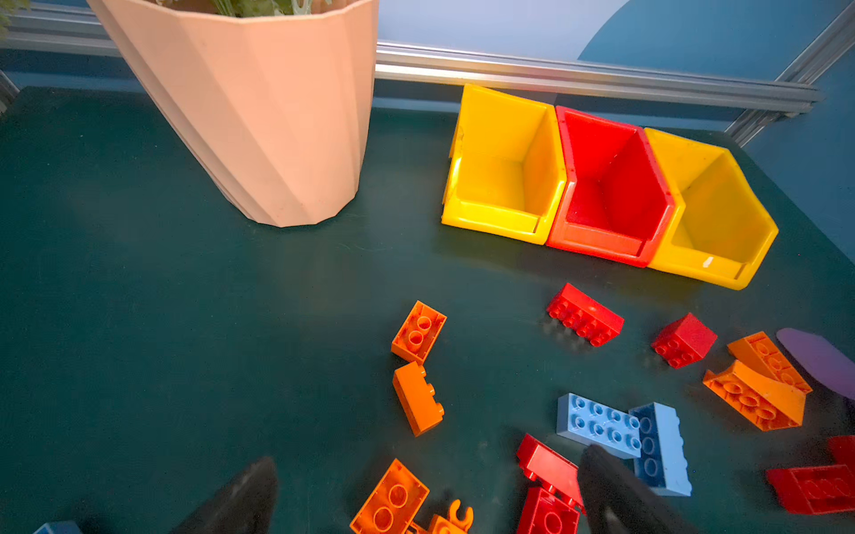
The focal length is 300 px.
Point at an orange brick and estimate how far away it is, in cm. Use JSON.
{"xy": [423, 410], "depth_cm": 22.9}
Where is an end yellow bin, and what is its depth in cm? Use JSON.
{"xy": [506, 184], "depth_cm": 40.7}
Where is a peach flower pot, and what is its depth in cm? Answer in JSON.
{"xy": [259, 87], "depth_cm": 19.4}
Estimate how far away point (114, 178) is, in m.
0.32
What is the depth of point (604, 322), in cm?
29.1
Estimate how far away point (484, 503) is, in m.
0.23
